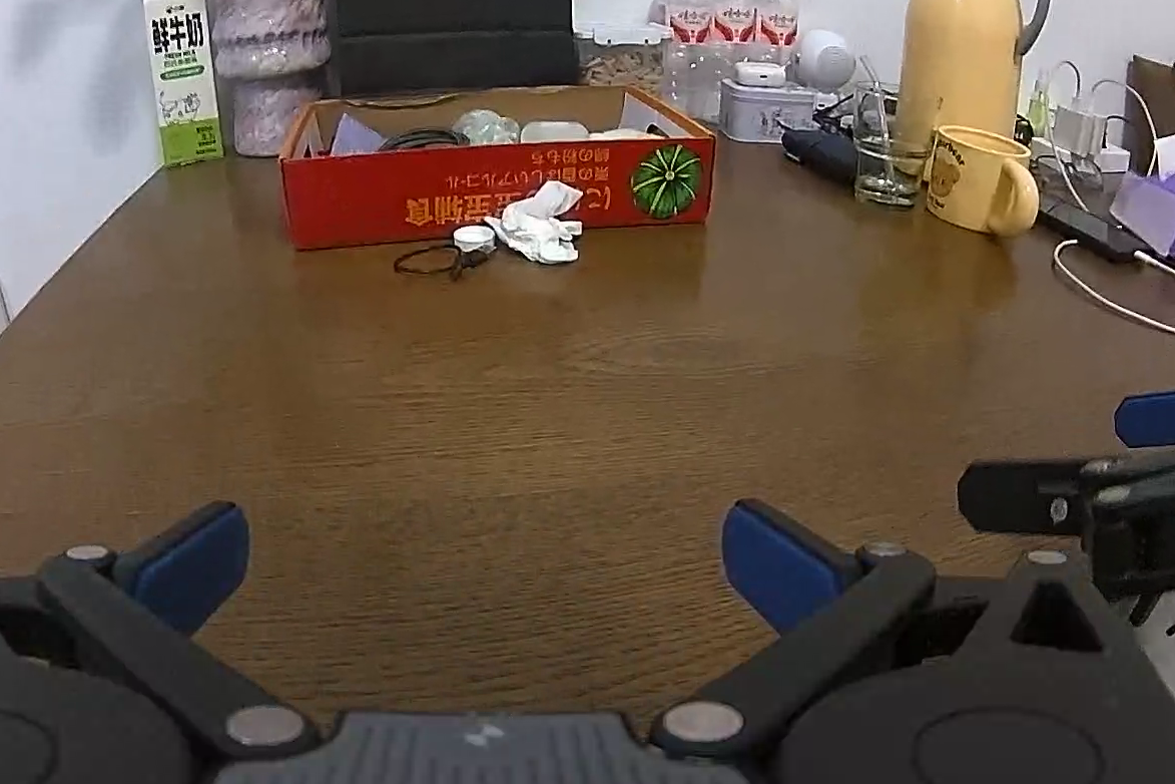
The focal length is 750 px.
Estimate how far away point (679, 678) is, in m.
0.221
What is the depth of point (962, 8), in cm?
59.0
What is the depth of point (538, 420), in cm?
35.4
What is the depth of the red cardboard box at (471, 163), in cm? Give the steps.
Actual span ≈ 32.5 cm
Edges: (281, 177), (714, 147)
Span in the image = √((714 - 281)² + (177 - 147)²) = 434 px
Distance = focal length · actual span / span in the image = 750 · 32.5 / 434 = 56.2 cm
